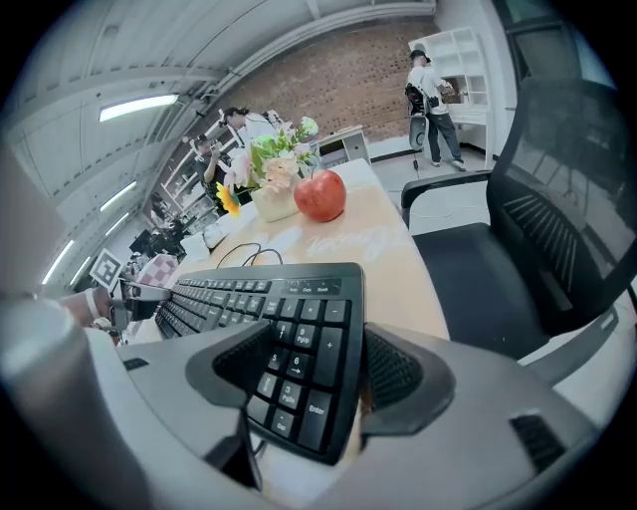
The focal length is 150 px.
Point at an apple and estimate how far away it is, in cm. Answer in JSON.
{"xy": [319, 195], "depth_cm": 19.9}
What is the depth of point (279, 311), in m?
0.12
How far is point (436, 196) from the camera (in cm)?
130.6
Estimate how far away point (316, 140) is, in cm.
227.5
